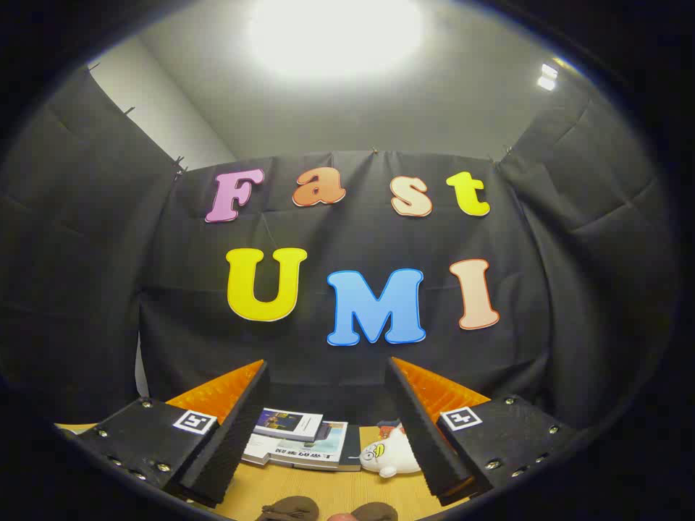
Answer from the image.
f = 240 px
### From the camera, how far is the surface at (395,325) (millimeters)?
Around 778 millimeters.

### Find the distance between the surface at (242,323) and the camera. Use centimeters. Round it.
Around 78 centimeters.

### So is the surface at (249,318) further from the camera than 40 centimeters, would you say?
Yes.

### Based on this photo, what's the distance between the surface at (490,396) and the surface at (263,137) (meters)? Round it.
Around 2.93 meters.

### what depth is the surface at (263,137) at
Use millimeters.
Around 2109 millimeters.

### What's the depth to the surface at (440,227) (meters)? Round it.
Around 0.89 meters.

